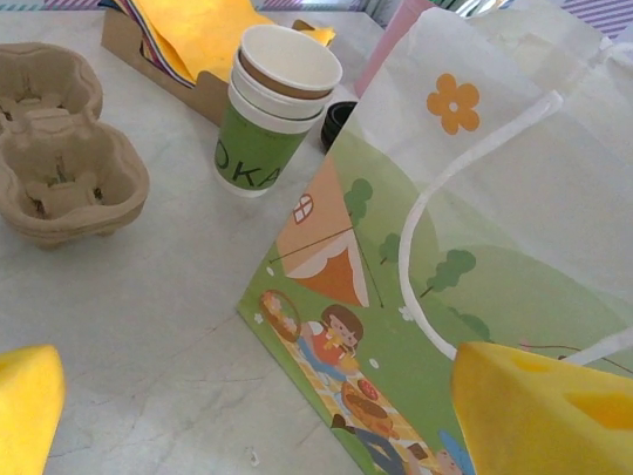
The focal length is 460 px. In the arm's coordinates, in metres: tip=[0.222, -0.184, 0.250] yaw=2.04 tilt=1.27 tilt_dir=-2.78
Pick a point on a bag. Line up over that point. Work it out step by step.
Bag: pixel (463, 214)
Spot straight below the gripper: below the picture
Offset right in the picture ≈ 0.107 m
Offset up in the picture ≈ 0.097 m
Picture right, in the arm's axes = (cos(yaw), sin(yaw)) = (cos(2.04), sin(2.04)) = (-0.452, 0.892)
Picture up, in the arm's axes = (-sin(yaw), cos(yaw)) = (-0.892, -0.452)
Move = offset right × picture right + offset up × picture up = 0.107 × (-0.452, 0.892) + 0.097 × (-0.892, -0.452) = (-0.135, 0.052) m
Goal = tip + move = (0.222, -0.184) + (-0.135, 0.052) = (0.087, -0.132) m
Distance to move = √((-0.135)² + 0.052²) = 0.145 m
Lined up before moving (within 0.02 m)? 0.145 ≥ 0.02, so no
